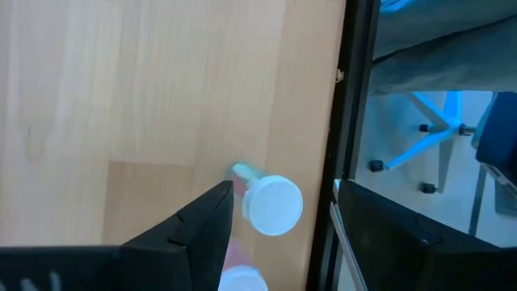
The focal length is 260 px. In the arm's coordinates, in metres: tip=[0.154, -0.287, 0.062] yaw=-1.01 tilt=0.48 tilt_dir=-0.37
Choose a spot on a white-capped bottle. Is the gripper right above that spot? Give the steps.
White-capped bottle: at (273, 204)
Spot straight below the gripper: (277, 189)
Offset right in the image ≈ -0.002 m
Offset up in the image ≈ -0.007 m
Image right, in the arm's axes = (cos(yaw), sin(yaw)) = (cos(-1.01), sin(-1.01)) = (0.532, -0.847)
Image up, in the arm's axes = (-sin(yaw), cos(yaw)) = (0.847, 0.532)
Move = offset right × image right + offset up × image up = -0.002 × (0.532, -0.847) + (-0.007) × (0.847, 0.532) = (-0.007, -0.002) m
Goal = tip + move = (0.154, -0.287) + (-0.007, -0.002) = (0.147, -0.289) m
Distance to move = √((-0.007)² + (-0.002)²) = 0.007 m
Lined up (within 0.02 m)? 0.007 < 0.02, so yes
